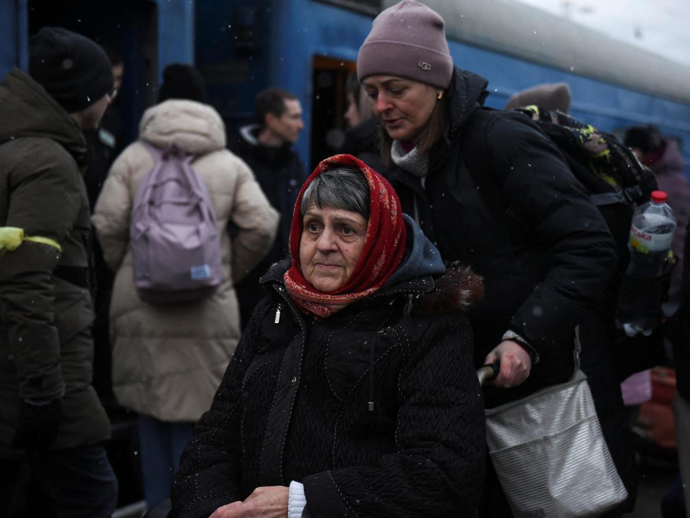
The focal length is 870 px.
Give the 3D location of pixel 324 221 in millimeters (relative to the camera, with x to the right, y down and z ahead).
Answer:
(-51, -92, 2171)

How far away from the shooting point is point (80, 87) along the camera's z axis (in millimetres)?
3103

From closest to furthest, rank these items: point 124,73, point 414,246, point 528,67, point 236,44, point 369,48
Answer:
1. point 414,246
2. point 369,48
3. point 124,73
4. point 236,44
5. point 528,67

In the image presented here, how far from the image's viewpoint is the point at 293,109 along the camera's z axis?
5.08 meters

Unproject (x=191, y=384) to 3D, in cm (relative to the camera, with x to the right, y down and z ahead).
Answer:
(-71, 58, 406)

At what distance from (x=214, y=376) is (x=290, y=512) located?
223 cm

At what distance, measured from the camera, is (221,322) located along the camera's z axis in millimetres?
4098

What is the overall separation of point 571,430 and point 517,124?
0.85m

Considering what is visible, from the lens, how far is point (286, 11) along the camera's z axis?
5.94 metres

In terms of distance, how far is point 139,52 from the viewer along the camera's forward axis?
5.09 metres

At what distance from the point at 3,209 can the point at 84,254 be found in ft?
1.13

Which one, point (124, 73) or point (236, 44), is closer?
point (124, 73)

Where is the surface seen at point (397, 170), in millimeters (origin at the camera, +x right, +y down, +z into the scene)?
(157, -263, 2579)

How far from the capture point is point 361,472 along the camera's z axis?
1950mm

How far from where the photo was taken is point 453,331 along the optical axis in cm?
206

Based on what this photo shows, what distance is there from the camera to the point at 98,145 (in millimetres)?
4706

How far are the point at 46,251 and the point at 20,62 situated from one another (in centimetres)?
157

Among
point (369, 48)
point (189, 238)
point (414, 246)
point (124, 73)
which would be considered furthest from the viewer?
point (124, 73)

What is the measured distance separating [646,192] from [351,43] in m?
4.05

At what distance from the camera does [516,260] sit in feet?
7.88

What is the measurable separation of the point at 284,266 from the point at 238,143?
3.73 metres

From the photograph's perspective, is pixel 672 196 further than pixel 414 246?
Yes

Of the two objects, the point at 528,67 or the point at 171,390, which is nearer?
the point at 171,390
